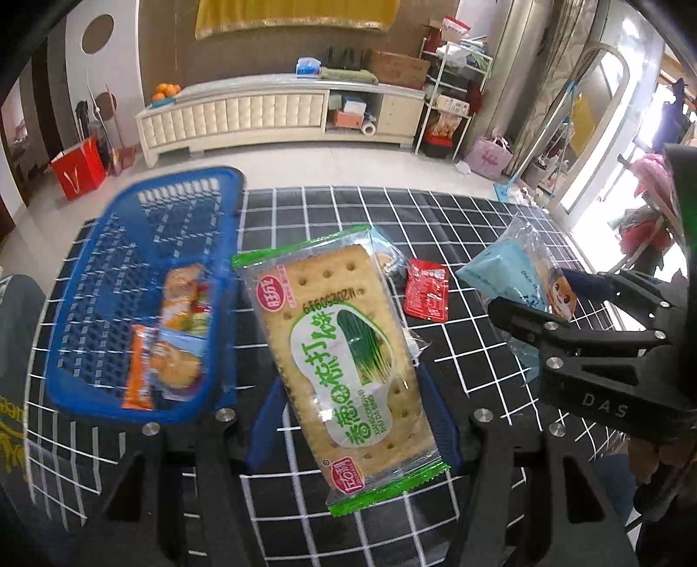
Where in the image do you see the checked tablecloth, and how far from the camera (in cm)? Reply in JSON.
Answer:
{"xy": [458, 218], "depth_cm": 46.1}

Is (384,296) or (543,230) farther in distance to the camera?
(543,230)

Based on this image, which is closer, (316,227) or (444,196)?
(316,227)

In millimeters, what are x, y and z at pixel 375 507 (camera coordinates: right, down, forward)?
(22, 204, 193)

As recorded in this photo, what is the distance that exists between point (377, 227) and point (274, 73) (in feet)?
5.18

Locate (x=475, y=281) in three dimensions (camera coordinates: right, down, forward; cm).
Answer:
(6.0, -0.5, 12.1)

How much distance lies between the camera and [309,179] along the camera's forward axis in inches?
47.17

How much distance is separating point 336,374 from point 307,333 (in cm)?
2.0

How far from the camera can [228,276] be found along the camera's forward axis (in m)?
0.17

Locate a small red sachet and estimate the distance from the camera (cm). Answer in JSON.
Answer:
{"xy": [427, 290], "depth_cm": 34.3}

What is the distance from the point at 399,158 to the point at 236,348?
1.52m

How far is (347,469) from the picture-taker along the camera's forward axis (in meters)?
0.09

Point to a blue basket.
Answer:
(87, 271)

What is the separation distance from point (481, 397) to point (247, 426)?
0.28 meters

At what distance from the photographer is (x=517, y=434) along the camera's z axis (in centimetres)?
6.3

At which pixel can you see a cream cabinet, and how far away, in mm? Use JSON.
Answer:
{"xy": [244, 118], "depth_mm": 1153}

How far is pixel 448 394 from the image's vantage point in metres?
0.09

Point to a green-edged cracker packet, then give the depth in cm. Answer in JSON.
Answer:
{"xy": [344, 358], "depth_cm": 10.5}

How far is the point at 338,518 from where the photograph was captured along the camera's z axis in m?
0.18

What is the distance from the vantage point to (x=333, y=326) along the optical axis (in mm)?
107

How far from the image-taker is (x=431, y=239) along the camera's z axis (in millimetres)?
412

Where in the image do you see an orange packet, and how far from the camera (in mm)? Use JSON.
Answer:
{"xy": [140, 371], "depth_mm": 210}
